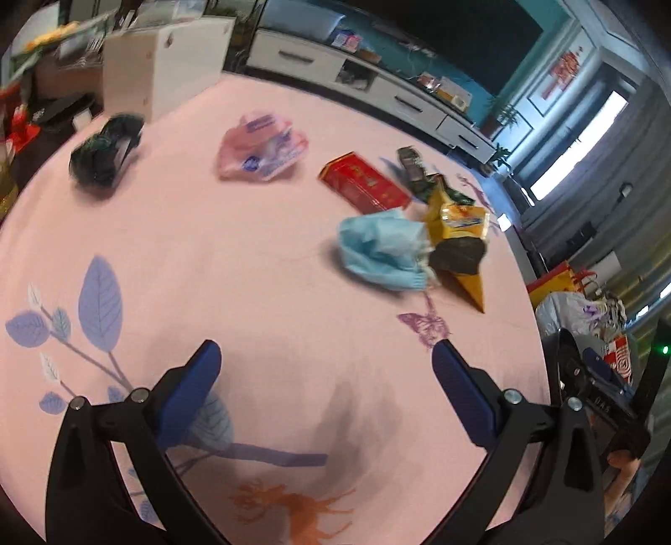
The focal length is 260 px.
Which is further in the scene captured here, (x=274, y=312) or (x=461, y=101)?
(x=461, y=101)

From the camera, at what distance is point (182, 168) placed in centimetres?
20.2

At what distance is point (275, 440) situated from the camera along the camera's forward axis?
126mm

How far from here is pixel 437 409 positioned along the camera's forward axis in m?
0.174

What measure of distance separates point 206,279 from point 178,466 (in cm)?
12.4

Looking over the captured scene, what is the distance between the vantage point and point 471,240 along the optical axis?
0.196 metres

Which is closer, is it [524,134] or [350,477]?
[350,477]

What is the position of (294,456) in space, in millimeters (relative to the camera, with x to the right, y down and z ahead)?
(-18, 112, 124)

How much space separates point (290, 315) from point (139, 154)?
8.77 inches

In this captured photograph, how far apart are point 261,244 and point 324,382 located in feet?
0.363

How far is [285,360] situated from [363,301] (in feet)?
0.261

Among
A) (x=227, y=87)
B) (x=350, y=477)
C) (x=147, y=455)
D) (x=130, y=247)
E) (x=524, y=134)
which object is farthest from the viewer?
(x=524, y=134)

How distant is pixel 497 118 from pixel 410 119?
0.957 m

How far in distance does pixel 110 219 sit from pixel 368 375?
0.765ft

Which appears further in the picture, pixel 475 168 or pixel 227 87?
pixel 475 168

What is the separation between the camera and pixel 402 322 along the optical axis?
20.6 cm

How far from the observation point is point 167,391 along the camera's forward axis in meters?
0.066

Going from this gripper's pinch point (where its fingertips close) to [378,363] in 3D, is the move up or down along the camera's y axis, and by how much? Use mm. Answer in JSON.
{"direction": "down", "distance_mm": 34}

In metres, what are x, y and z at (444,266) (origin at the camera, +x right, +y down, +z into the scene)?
(0.108, -0.004, 0.216)

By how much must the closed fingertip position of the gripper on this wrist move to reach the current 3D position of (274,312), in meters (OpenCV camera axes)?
(-0.034, -0.006, 0.038)

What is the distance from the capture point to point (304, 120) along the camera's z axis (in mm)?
330

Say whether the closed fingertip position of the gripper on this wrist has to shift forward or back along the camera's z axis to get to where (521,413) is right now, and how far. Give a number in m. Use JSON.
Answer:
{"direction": "back", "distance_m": 0.079}

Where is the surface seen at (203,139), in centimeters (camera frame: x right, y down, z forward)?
(-13.3, -14.3, 23.3)

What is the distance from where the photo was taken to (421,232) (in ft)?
0.619

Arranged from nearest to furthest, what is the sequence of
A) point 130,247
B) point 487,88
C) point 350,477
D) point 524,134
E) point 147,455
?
point 147,455, point 350,477, point 130,247, point 487,88, point 524,134

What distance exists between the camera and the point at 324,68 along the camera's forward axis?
1.321 metres

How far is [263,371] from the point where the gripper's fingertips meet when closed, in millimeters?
49
